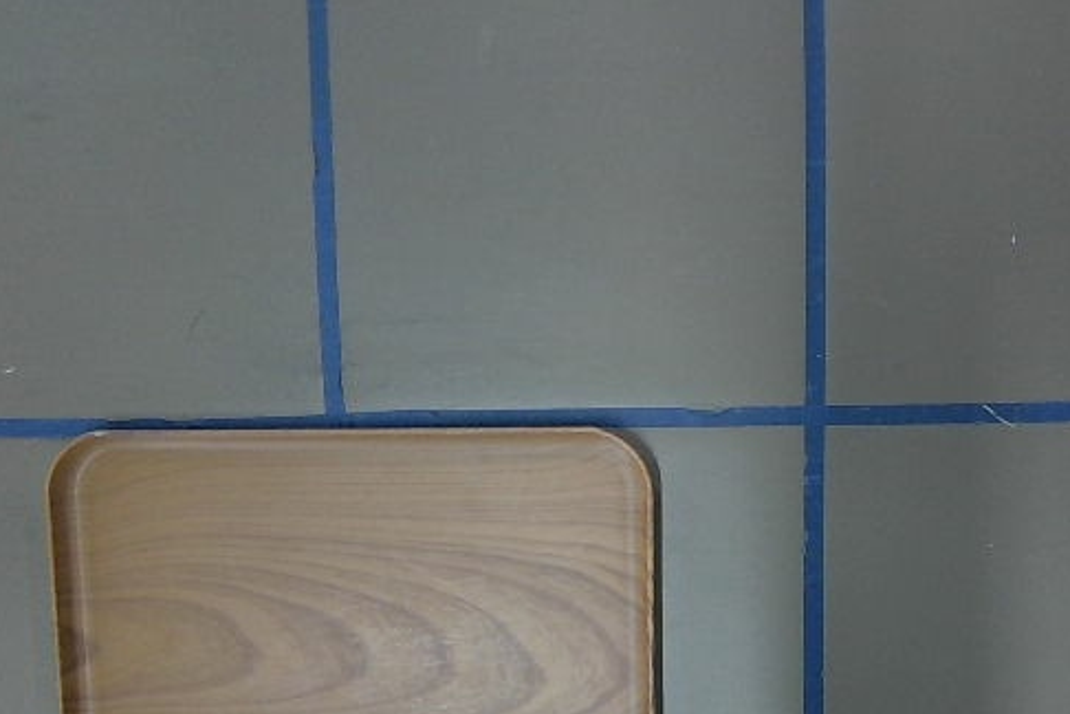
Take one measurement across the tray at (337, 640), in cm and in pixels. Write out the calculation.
Actual span: about 31.5 cm
Opposite edges: (58, 644), (654, 644)
Span in pixels = 654 - 58 = 596 px
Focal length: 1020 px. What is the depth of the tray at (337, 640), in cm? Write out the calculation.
Distance from the camera = focal length * actual span / span in pixels = 1020 * 31.5 / 596 = 53.9 cm
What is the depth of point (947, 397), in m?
0.51
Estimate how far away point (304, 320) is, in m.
0.52
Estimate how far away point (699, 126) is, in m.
0.50
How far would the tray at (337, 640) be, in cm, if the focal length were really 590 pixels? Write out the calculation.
Distance from the camera = focal length * actual span / span in pixels = 590 * 31.5 / 596 = 31.2 cm
